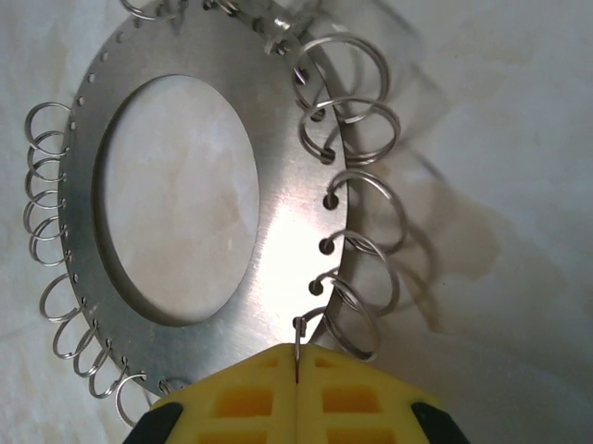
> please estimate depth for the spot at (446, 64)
81 millimetres
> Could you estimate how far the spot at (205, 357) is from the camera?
119 millimetres
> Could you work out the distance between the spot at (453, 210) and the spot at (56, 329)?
192 millimetres
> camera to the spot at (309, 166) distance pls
96 millimetres
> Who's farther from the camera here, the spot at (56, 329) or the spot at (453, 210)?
the spot at (56, 329)
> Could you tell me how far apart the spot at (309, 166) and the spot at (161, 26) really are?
78 millimetres
